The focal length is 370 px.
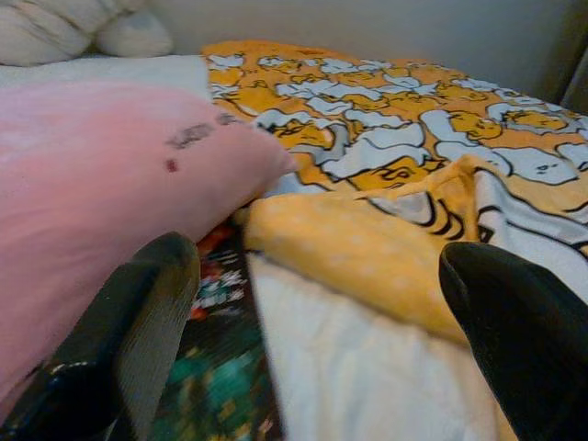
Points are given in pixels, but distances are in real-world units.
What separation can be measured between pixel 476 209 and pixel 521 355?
0.278 meters

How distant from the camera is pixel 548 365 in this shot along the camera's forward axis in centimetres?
6.4

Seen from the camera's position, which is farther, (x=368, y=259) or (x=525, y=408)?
(x=368, y=259)

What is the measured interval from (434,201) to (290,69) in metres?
0.730

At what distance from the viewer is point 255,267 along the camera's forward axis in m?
0.338

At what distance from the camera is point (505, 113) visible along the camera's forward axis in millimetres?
784

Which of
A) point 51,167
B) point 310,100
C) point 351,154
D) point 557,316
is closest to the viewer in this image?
point 557,316

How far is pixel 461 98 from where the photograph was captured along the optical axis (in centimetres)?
84.8

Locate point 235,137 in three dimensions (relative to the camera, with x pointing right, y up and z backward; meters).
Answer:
(-0.052, 0.073, -0.331)

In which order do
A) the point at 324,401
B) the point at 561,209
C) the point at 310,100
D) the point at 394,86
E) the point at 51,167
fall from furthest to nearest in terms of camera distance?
the point at 394,86, the point at 310,100, the point at 561,209, the point at 324,401, the point at 51,167

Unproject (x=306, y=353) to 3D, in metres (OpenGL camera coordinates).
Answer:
(0.009, -0.098, -0.274)

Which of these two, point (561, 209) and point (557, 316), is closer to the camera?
point (557, 316)

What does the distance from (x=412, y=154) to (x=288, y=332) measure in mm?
368

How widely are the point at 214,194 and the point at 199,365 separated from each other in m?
0.126

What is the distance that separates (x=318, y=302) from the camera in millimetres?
308

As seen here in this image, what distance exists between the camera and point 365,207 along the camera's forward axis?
1.181 feet

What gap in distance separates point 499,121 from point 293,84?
44.0 centimetres

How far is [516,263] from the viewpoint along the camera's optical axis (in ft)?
0.262

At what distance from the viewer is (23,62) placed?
887 mm

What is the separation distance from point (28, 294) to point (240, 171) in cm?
18.2

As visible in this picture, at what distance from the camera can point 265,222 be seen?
0.344m

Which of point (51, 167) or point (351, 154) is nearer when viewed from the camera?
point (51, 167)

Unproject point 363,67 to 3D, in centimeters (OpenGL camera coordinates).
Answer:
(20.1, 44.3, -108.5)
